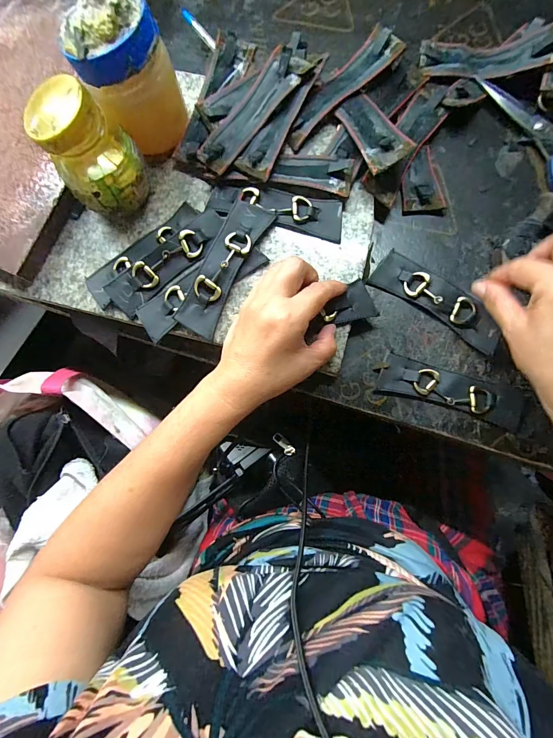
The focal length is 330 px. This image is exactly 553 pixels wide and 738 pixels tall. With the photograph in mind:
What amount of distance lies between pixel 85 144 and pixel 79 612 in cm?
34.9

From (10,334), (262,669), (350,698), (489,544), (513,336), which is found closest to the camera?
(350,698)

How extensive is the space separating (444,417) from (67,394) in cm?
39.8

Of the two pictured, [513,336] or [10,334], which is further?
[10,334]

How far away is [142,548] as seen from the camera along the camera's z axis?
28.4cm

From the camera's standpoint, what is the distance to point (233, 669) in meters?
0.204

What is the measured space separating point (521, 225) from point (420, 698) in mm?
367

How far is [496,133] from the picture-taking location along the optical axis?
13.61 inches

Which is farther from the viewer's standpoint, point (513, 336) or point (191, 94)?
point (191, 94)

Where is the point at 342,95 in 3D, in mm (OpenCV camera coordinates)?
(65, -268, 328)

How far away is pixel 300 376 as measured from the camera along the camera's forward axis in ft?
0.936

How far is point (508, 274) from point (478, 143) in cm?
18.7

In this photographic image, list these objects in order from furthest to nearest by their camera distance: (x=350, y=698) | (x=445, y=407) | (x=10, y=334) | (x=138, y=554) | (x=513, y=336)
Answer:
(x=10, y=334), (x=445, y=407), (x=138, y=554), (x=513, y=336), (x=350, y=698)

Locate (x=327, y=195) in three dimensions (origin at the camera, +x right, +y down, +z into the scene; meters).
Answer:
(0.049, -0.167, 0.322)

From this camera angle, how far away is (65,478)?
0.368 m

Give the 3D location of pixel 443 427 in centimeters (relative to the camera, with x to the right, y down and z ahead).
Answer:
(15.7, 5.5, 31.4)

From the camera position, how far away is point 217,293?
0.313 meters

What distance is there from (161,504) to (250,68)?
0.430m

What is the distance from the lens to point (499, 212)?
337 millimetres

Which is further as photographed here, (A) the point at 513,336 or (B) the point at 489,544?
(B) the point at 489,544

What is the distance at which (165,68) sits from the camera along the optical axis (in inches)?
11.30

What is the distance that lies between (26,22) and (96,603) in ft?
1.836

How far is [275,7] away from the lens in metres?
0.378
